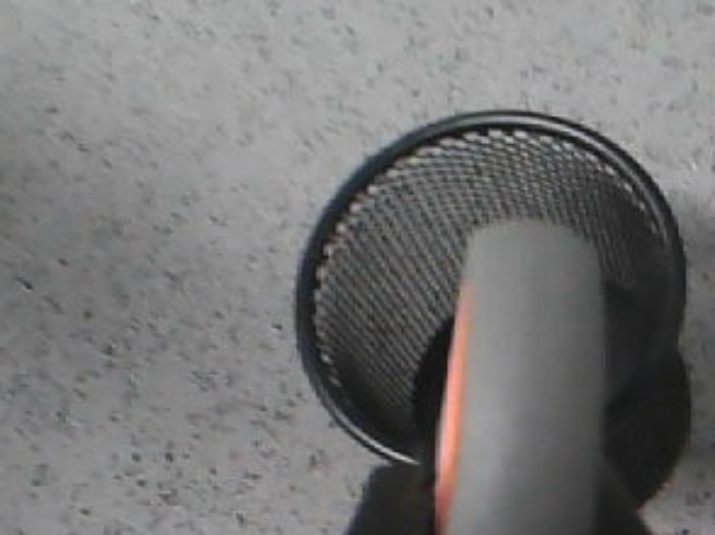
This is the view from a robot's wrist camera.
Prompt: Say the depth of the spot at pixel (599, 373). In inches, please. Answer in JSON.
Response: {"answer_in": 3.4}

Prompt: Say the depth of the spot at pixel (480, 436). In inches, please. Answer in JSON.
Response: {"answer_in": 3.3}

Prompt: Say the depth of the spot at pixel (322, 79). In inches, please. Answer in JSON.
Response: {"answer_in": 16.5}

Prompt: Say the depth of the spot at pixel (691, 98). In inches, please. Answer in JSON.
Response: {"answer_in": 14.8}

Prompt: Say the depth of the spot at pixel (110, 13). In inches, please. Answer in JSON.
Response: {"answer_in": 18.0}

Prompt: Say the depth of the spot at pixel (708, 504). In inches, please. Answer in JSON.
Response: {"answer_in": 12.8}

Prompt: Give me the range from the camera to the spot at pixel (638, 499). In inches, please. Answer in JSON.
Response: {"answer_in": 12.9}

